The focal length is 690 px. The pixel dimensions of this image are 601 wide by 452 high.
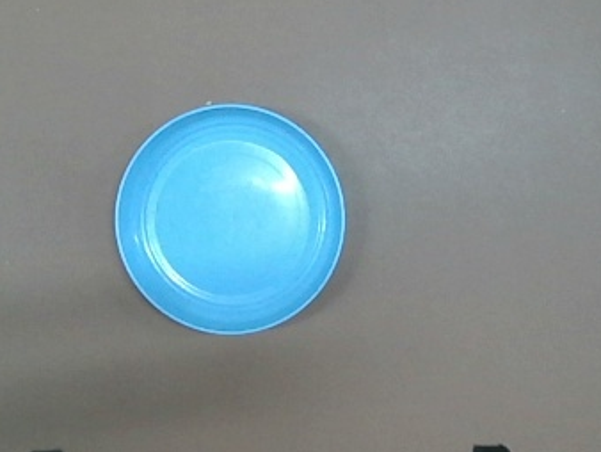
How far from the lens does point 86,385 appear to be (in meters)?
0.63

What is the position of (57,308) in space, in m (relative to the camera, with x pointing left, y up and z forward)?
(0.218, -0.074, 0.624)

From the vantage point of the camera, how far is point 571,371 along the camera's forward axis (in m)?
0.61

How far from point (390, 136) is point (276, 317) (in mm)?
188

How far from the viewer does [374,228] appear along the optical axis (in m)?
0.61

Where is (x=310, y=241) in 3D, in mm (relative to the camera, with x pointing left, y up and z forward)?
(-9, -13, 606)

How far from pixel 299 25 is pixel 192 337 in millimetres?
293

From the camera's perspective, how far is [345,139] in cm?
61.1

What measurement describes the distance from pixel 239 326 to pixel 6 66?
31.1 centimetres

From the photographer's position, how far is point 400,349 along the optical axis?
0.62 meters

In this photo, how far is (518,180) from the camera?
0.61m

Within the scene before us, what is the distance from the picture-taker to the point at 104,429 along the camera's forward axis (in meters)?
0.63

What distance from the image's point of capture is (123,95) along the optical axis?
2.013 feet

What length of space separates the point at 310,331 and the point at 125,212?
0.634 ft

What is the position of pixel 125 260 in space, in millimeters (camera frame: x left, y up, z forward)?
(150, -30, 596)

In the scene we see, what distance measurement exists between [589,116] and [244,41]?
1.031 feet

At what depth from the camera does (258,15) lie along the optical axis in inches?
23.91

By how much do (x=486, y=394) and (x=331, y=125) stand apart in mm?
278
